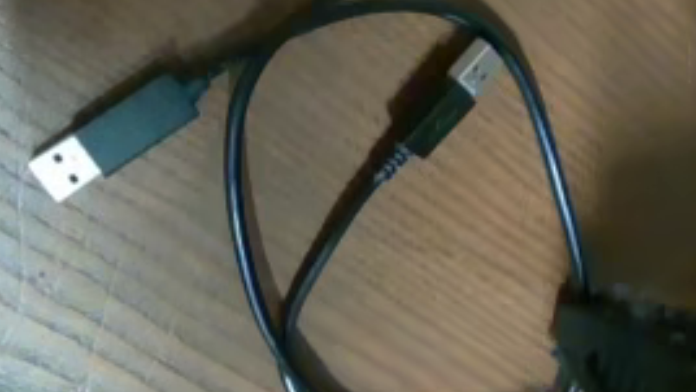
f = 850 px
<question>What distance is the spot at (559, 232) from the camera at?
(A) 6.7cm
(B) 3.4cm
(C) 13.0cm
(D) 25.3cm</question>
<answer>D</answer>
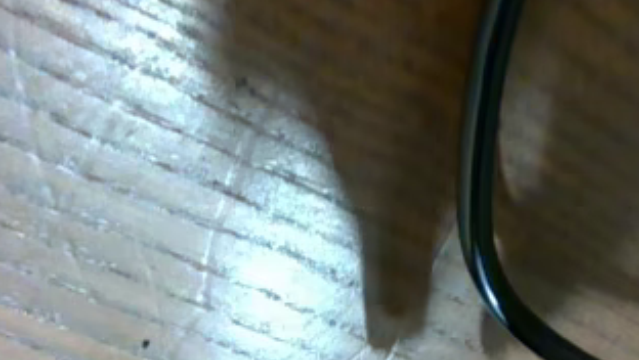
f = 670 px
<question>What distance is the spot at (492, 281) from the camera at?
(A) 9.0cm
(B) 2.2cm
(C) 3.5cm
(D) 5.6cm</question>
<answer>A</answer>
